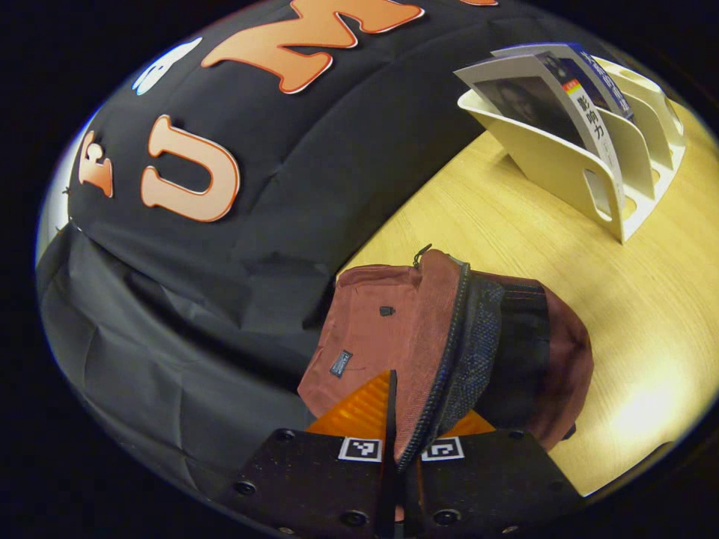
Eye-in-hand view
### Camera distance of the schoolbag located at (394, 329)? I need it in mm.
309

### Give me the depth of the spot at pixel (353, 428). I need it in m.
0.078

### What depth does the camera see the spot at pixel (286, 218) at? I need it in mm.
566

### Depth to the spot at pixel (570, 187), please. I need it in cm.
18.2

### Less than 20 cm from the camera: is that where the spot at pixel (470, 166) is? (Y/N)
N

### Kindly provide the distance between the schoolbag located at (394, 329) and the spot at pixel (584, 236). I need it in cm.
29.8

